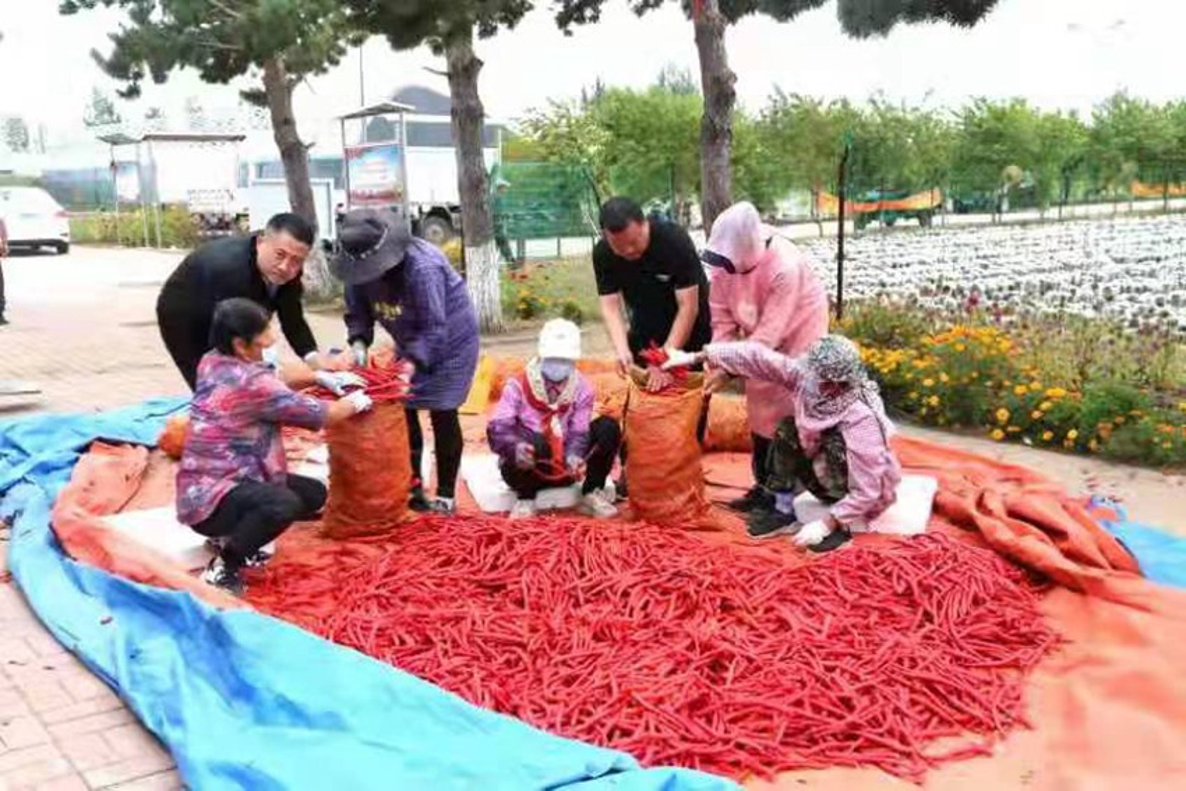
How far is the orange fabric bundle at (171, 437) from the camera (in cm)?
607.8
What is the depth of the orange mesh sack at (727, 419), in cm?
604.3
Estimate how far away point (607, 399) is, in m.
6.469
